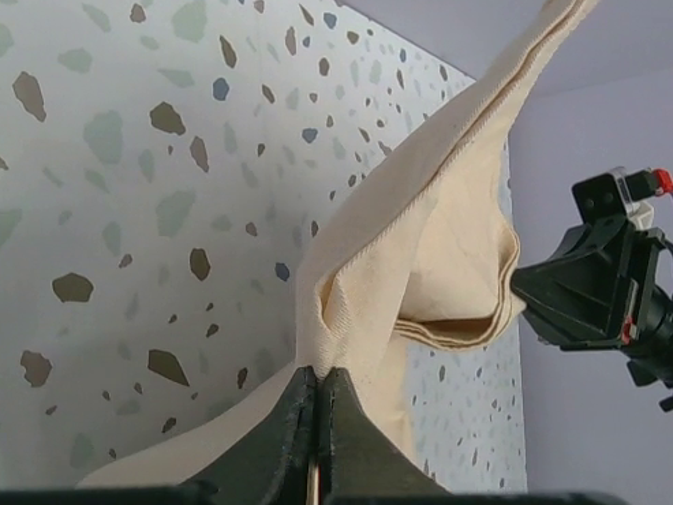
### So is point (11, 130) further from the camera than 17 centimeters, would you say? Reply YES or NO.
YES

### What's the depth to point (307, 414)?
Estimated at 10.5 centimeters.

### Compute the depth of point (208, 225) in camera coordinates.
Approximately 31.8 centimeters.

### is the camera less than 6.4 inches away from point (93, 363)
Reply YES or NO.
NO

